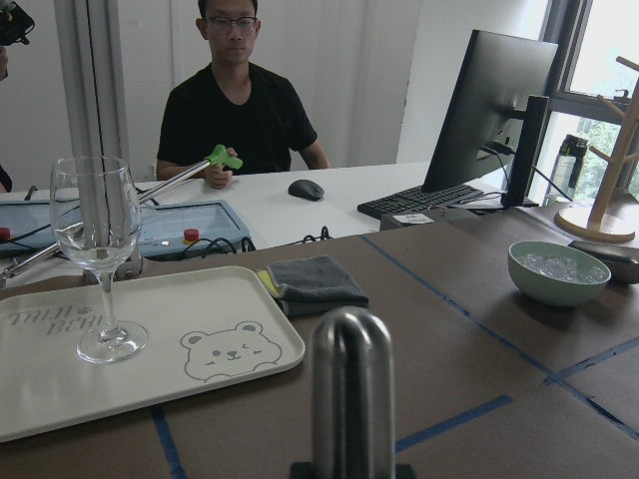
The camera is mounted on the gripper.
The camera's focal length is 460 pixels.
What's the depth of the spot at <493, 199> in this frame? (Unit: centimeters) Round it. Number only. 141
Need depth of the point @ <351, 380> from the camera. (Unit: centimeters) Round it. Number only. 11
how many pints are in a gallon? there are 8 pints in a gallon.
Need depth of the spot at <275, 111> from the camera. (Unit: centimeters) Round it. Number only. 162
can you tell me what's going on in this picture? a person in glasses and a black t-shirt is behind a white desk with computer gear, and in front is a brown surface holding various items, with a rounded metal cylinder close to the camera.
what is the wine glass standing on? a cream tray with a bear drawing
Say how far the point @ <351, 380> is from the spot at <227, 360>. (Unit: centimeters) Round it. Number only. 40
